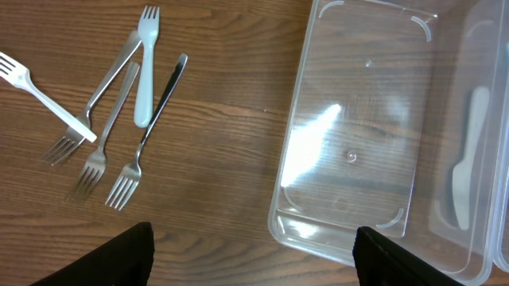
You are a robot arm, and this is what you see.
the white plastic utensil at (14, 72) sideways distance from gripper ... Left 0.296 m.
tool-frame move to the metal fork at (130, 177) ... Left 0.149 m, down 0.099 m, forward 0.187 m.
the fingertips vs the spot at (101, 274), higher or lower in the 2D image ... Higher.
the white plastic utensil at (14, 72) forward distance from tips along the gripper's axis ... 0.249 m.
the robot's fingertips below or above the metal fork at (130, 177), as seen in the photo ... Below.
